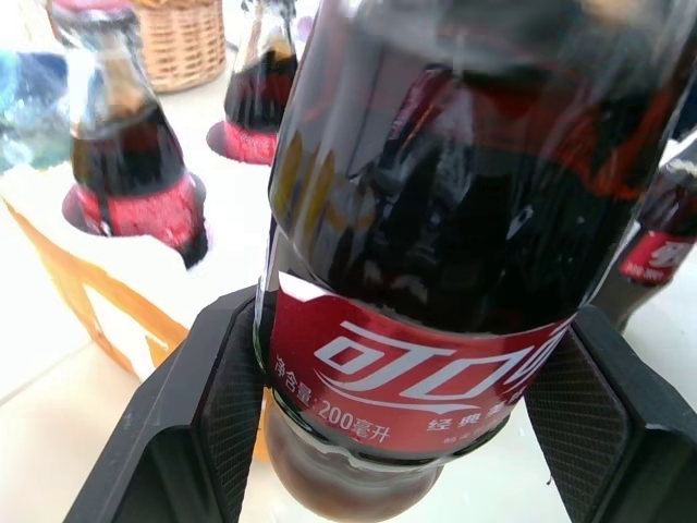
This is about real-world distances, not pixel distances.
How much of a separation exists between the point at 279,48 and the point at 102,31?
9.0 centimetres

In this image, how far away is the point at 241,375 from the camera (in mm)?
75

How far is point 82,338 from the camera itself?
26.3cm

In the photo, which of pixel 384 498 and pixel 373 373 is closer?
pixel 373 373

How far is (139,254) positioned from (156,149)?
4.5 centimetres

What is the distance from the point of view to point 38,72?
13.85 inches

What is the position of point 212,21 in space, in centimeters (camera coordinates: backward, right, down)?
(-48.4, -15.4, -27.7)

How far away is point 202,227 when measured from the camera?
212mm

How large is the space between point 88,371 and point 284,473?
0.684ft

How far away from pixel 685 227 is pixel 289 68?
0.773 ft

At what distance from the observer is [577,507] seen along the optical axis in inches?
2.70

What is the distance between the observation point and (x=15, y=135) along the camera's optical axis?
13.66 inches

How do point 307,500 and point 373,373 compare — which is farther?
point 307,500

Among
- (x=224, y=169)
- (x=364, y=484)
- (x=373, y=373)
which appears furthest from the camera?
(x=224, y=169)

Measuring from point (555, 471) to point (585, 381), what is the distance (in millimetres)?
20

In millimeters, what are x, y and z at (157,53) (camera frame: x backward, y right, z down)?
(-455, -204, -225)

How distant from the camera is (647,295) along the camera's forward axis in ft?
0.875

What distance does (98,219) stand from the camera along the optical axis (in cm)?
18.8

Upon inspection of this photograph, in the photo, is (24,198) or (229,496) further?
(24,198)

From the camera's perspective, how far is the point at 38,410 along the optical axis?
9.07 inches

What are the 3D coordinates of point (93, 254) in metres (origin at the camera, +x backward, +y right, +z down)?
(-0.178, -0.106, -0.004)

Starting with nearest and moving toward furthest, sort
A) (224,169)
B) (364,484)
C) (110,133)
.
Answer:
1. (364,484)
2. (110,133)
3. (224,169)

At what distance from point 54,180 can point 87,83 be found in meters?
0.061
